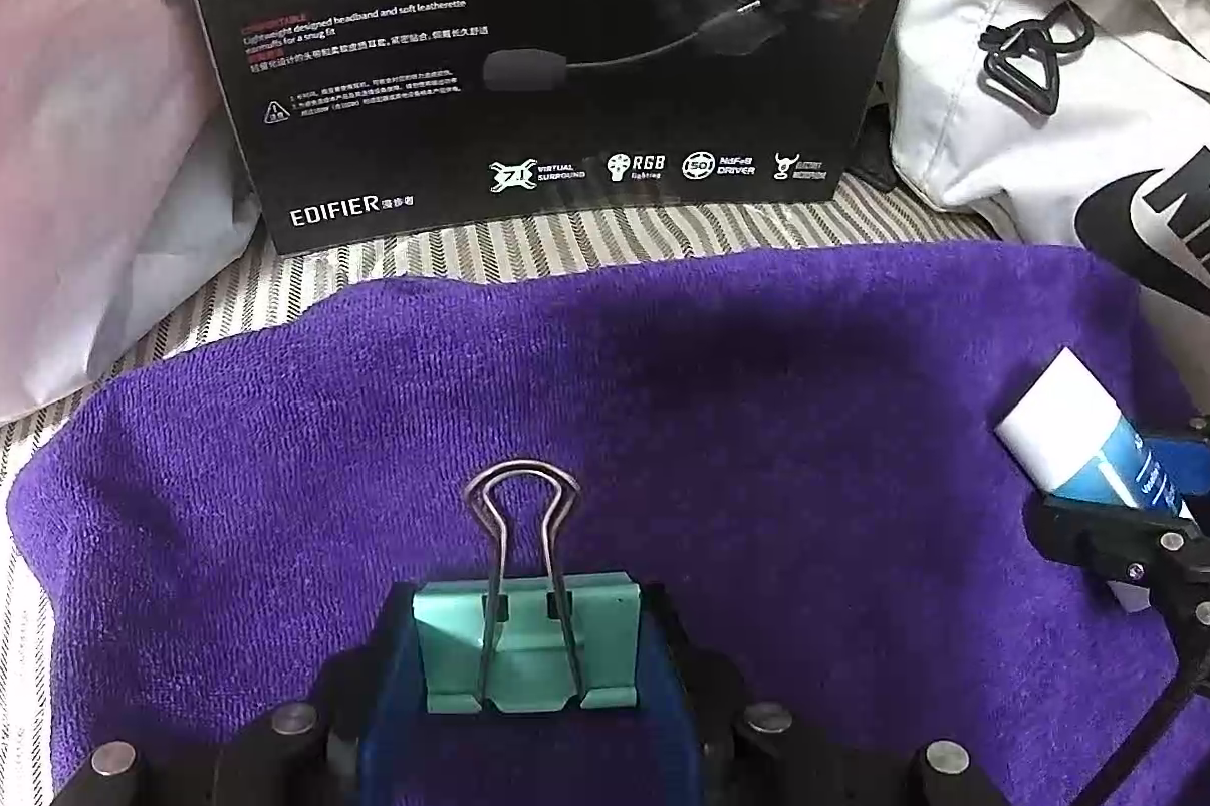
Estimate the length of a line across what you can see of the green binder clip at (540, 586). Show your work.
Actual span ≈ 3.9 cm
Edge pixels: (425, 586), (638, 586)
Span in the image = 638 − 425 = 213 px
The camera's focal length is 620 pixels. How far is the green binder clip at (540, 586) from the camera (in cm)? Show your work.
Distance = focal length × actual span ÷ span in the image = 620 × 3.9 ÷ 213 = 11.4 cm
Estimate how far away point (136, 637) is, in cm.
10.1
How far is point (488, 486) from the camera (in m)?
0.134
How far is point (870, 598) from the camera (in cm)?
12.5
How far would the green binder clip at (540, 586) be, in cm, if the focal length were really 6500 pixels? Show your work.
Distance = focal length × actual span ÷ span in the image = 6500 × 3.9 ÷ 213 = 119.0 cm
